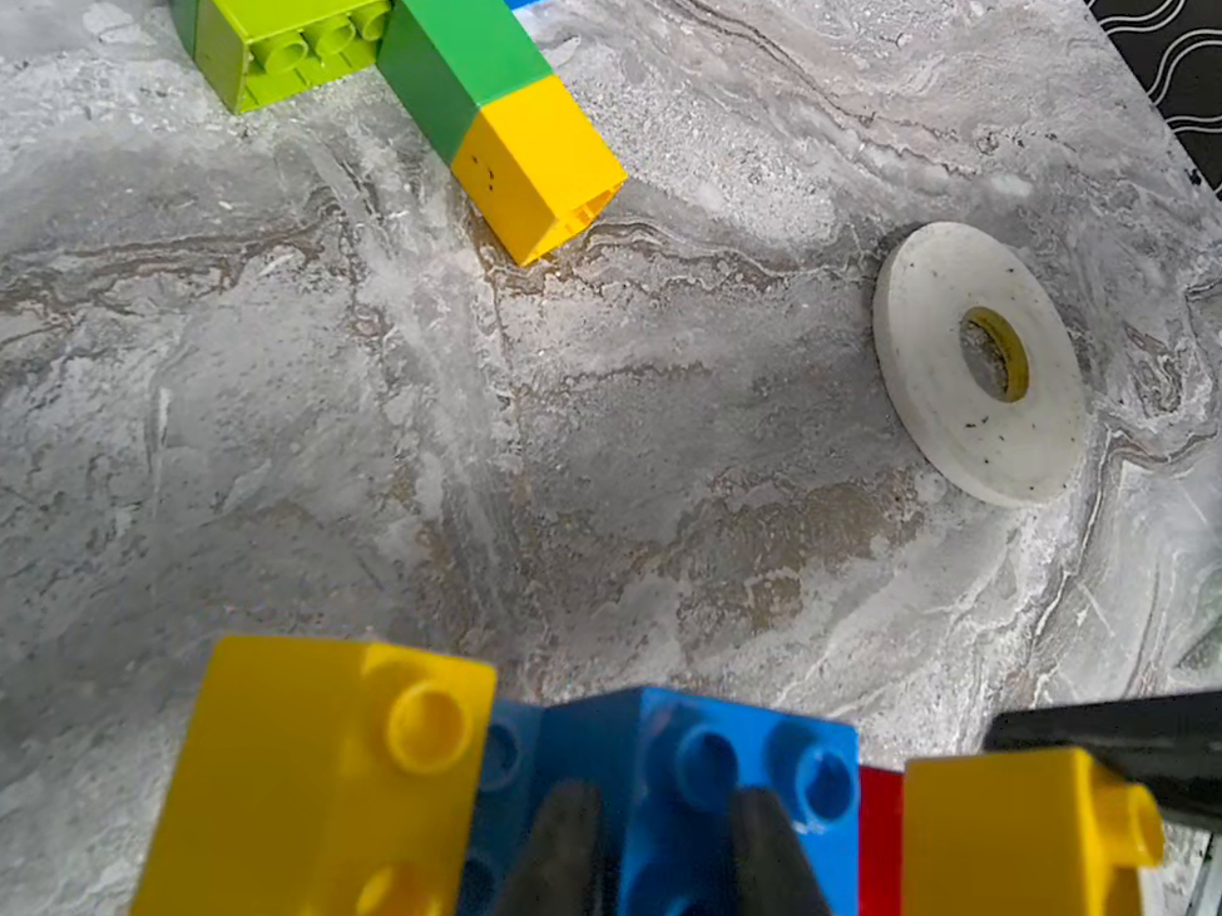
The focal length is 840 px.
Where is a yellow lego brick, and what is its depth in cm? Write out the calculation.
Position in the image: (320, 798)
Endpoints: (171, 783), (465, 840)
Size in pixels = sqrt((465 - 171)^2 + (840 - 783)^2) = 299 px
Physical size: about 3.5 cm
Distance = focal length * physical size / size in pixels = 840 * 3.5 / 299 = 9.8 cm
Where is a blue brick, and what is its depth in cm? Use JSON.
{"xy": [671, 752], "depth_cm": 9.6}
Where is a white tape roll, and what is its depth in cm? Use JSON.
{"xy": [1005, 444], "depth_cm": 34.8}
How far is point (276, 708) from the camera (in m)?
0.097
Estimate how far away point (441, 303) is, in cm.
25.3
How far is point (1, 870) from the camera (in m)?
0.164
